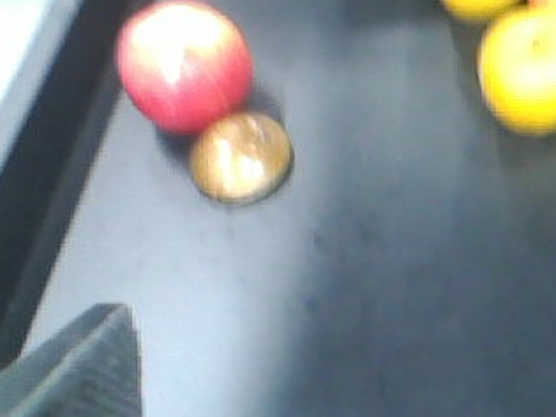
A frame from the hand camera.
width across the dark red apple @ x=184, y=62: 0.089 meters
